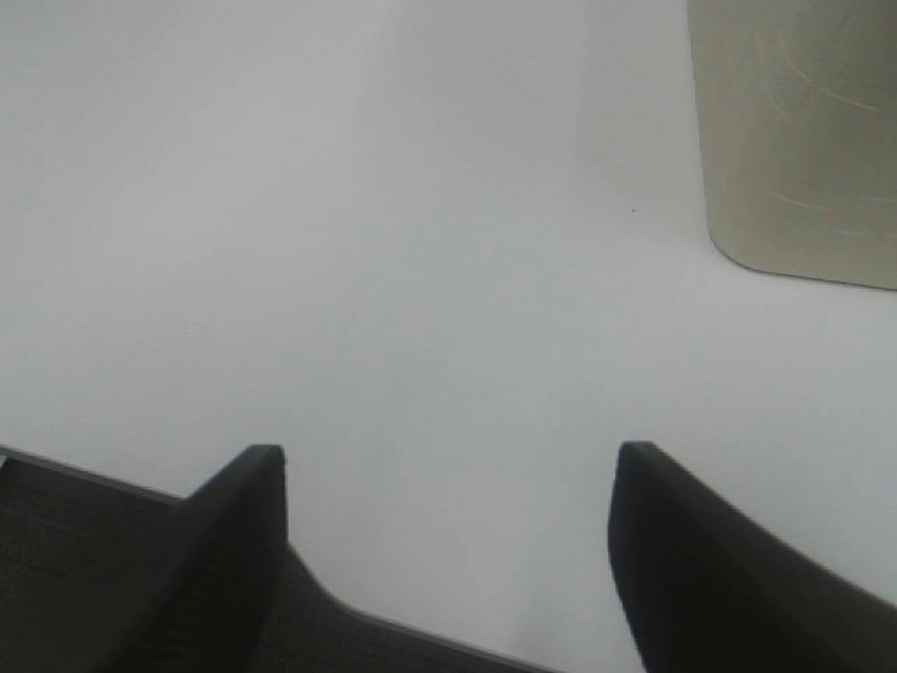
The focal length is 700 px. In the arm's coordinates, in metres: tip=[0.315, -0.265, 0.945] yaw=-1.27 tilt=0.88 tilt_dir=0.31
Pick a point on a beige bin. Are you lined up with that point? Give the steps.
Beige bin: at (795, 76)
Going straight down, the gripper lands at: (441, 626)
Offset right in the image ≈ 0.165 m
Offset up in the image ≈ 0.225 m
Image right, in the arm's axes = (cos(yaw), sin(yaw)) = (cos(-1.27), sin(-1.27)) = (0.296, -0.955)
Image up, in the arm's axes = (-sin(yaw), cos(yaw)) = (0.955, 0.296)
Move = offset right × image right + offset up × image up = 0.165 × (0.296, -0.955) + 0.225 × (0.955, 0.296) = (0.264, -0.091) m
New position = tip + move = (0.315, -0.265) + (0.264, -0.091) = (0.579, -0.356) m
Distance to move = √(0.264² + (-0.091)²) = 0.279 m
Lined up (within 0.02 m)? 0.279 ≥ 0.02, so no
